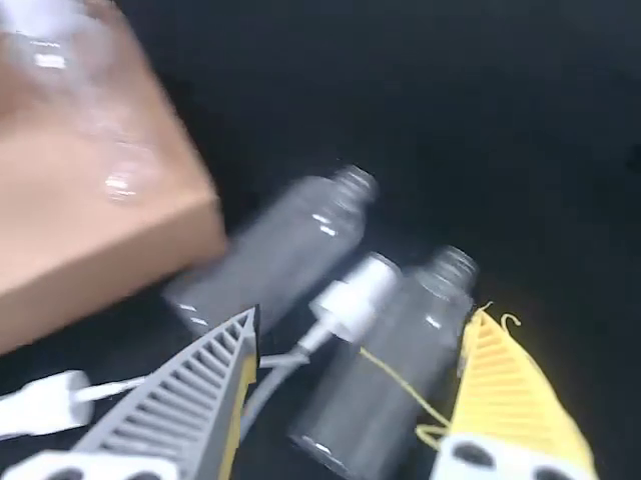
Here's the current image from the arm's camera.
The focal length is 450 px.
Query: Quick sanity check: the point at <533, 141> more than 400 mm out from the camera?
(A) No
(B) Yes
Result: (A) No
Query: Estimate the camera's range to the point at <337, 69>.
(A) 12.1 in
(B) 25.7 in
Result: (A) 12.1 in
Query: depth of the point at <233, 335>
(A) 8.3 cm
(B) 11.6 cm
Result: (B) 11.6 cm
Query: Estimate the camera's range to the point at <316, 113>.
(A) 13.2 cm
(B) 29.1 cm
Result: (B) 29.1 cm
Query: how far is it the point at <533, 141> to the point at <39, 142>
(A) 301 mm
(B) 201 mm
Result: (A) 301 mm
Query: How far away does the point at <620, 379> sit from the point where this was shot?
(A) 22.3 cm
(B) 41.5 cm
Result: (A) 22.3 cm
